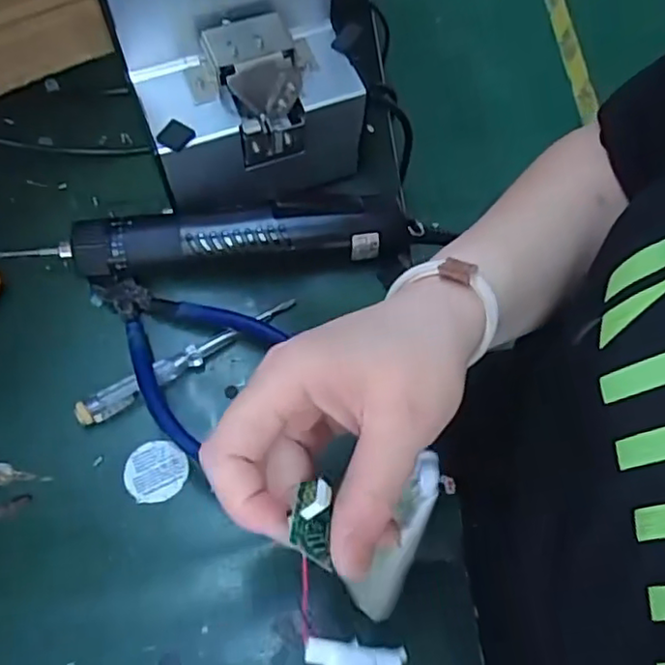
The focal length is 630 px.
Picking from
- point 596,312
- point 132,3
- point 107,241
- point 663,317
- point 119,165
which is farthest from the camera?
point 119,165

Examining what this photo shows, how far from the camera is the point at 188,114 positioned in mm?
341

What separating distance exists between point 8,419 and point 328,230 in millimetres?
214

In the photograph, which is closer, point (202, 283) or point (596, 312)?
point (596, 312)

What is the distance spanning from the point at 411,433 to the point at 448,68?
5.073ft

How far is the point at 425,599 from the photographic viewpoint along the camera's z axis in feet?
1.09

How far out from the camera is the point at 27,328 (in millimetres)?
380

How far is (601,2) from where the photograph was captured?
155.5 centimetres

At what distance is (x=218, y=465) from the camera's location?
0.22m

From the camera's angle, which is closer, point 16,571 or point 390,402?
point 390,402

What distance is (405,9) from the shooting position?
150.7cm

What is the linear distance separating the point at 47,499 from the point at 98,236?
15.0 centimetres

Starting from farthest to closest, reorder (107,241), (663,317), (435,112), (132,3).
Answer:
(435,112)
(107,241)
(132,3)
(663,317)

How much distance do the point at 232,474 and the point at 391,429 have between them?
6.0cm

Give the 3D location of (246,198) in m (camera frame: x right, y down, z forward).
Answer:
(-0.055, -0.086, 0.406)

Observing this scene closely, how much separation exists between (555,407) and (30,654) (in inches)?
11.16

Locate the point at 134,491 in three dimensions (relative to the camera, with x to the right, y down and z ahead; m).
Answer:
(-0.108, 0.087, 0.343)

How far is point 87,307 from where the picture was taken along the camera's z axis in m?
0.39

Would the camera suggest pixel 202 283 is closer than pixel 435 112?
Yes

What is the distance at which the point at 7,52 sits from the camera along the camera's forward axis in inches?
17.34

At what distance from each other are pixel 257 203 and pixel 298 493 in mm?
234

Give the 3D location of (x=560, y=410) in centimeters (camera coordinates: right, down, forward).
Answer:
(10.3, 3.5, 28.6)

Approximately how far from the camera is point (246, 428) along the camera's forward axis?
0.23 m
